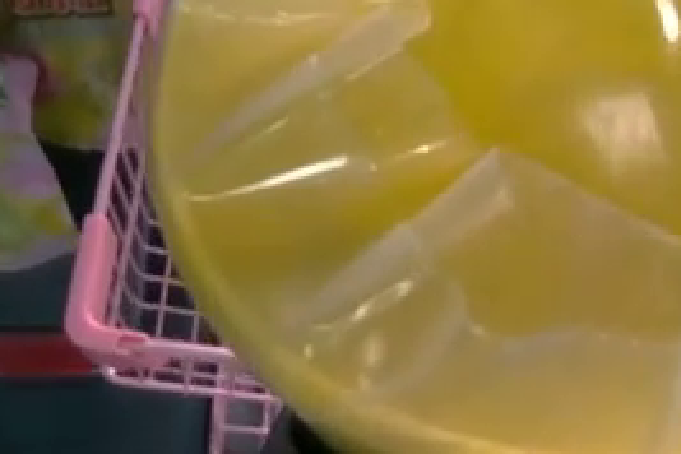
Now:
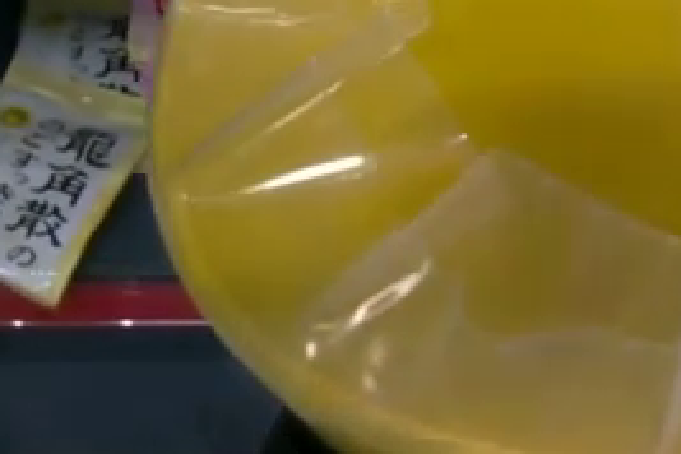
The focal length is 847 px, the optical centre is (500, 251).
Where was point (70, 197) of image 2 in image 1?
out of view
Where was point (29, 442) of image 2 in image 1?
out of view
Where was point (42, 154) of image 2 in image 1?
out of view
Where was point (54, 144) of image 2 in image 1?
out of view
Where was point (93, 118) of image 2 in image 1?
out of view
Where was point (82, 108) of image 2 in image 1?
out of view
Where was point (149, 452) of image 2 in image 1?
out of view
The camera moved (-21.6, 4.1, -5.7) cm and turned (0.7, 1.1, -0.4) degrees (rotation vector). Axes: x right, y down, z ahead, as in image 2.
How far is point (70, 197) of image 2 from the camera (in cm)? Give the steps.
In image 1: out of view, so can't triangulate
Estimated depth ≈ 65.3 cm
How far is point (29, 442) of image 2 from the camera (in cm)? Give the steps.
In image 1: out of view, so can't triangulate
Estimated depth ≈ 95.7 cm
